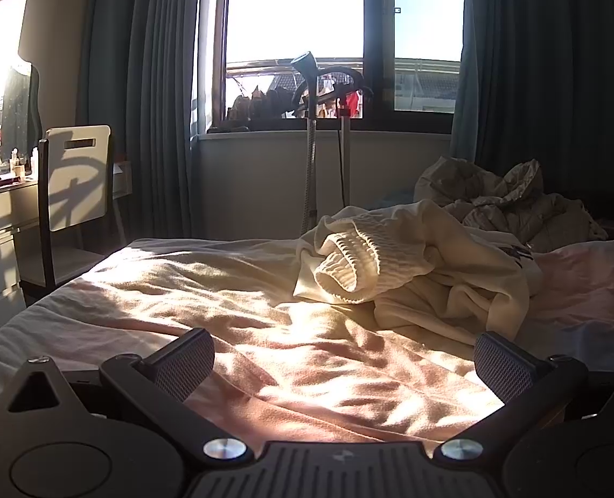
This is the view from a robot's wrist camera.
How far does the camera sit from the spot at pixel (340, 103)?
I'd say 1.39m.
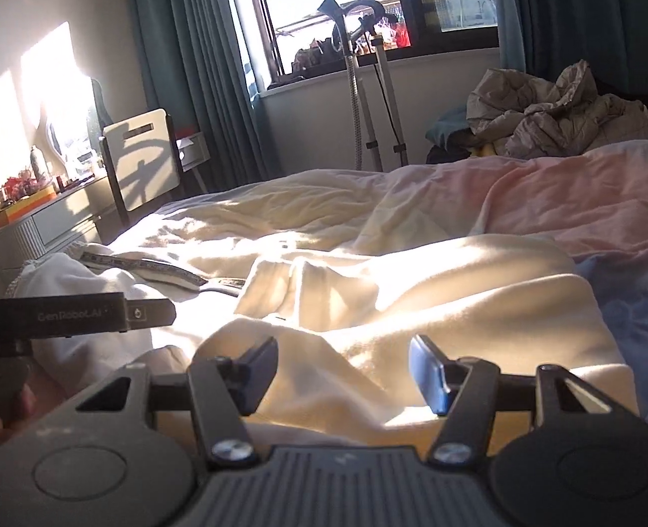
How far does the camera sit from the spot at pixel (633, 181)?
I'd say 0.38m.
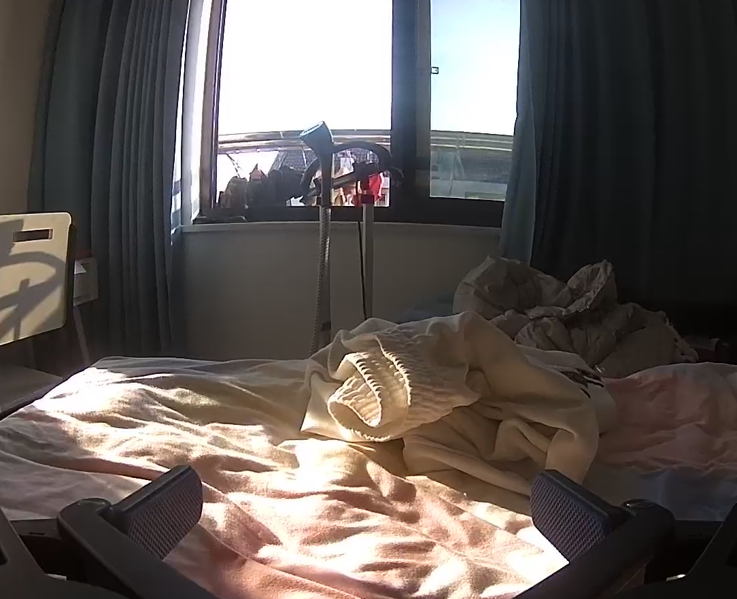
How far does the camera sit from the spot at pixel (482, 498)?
I'd say 0.43m.
